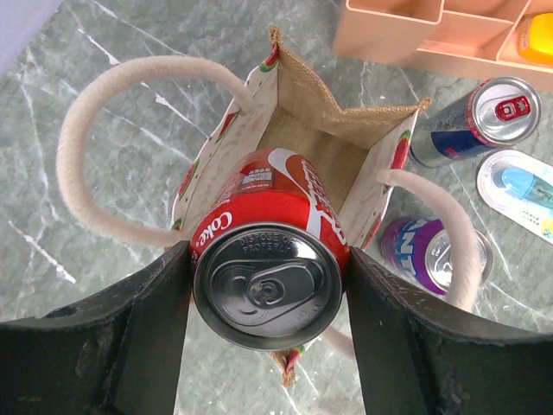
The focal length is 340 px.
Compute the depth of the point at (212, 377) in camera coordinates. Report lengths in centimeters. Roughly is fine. 38 cm
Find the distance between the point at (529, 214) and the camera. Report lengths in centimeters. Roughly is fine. 37 cm
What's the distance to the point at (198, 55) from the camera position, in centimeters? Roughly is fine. 39 cm
